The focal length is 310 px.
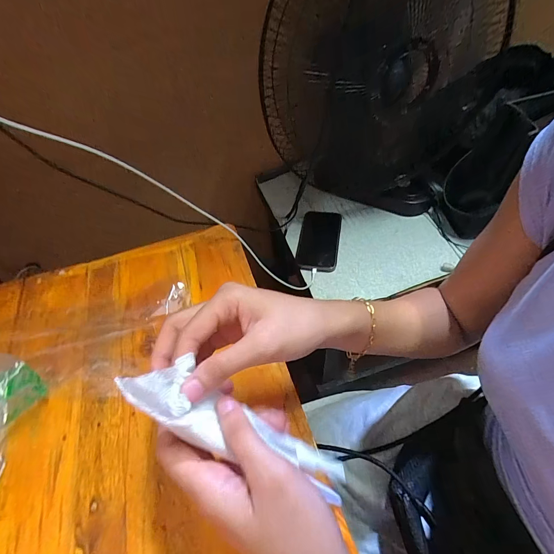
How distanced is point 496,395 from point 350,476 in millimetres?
280

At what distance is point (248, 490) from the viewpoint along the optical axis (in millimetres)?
164

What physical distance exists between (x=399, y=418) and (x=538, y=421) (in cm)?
26.4

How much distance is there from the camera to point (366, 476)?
1.418ft

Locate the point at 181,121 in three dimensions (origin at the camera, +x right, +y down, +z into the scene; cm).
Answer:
(-19.3, -31.3, 62.8)

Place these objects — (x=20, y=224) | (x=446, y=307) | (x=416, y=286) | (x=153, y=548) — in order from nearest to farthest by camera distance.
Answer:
(x=153, y=548)
(x=446, y=307)
(x=416, y=286)
(x=20, y=224)

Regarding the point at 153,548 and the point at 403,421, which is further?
the point at 403,421

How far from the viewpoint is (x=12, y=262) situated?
78.3cm

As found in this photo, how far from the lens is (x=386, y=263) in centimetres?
58.2

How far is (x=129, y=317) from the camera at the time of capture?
1.232ft

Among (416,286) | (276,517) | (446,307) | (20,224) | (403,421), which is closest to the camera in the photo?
(276,517)

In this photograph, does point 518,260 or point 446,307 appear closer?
point 518,260

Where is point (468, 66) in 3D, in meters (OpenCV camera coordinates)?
(0.344, -0.379, 0.561)

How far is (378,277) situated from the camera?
1.858 ft

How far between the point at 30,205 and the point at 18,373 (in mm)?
568

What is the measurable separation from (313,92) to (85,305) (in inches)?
16.47

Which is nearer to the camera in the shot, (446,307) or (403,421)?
(446,307)

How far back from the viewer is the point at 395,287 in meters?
0.550

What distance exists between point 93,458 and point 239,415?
203 mm

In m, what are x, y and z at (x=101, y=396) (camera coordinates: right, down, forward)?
(-0.184, 0.125, 0.327)

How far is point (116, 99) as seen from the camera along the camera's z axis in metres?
0.612

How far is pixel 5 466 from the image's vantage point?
0.293 m

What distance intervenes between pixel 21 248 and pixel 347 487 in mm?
890
